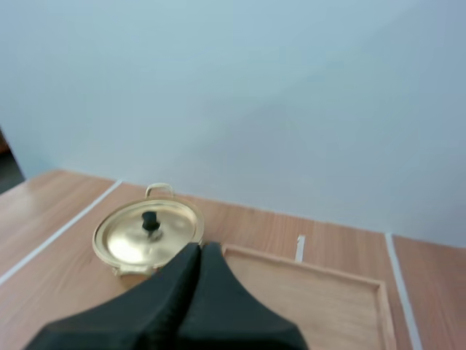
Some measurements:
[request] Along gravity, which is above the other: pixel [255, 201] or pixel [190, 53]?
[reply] pixel [190, 53]
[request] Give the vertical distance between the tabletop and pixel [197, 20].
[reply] 35.6 centimeters
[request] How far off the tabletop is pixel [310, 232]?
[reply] 0.0 centimeters
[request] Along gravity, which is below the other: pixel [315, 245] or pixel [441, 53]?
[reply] pixel [315, 245]
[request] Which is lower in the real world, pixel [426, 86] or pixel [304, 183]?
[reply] pixel [304, 183]
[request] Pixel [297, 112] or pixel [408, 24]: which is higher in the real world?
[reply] pixel [408, 24]
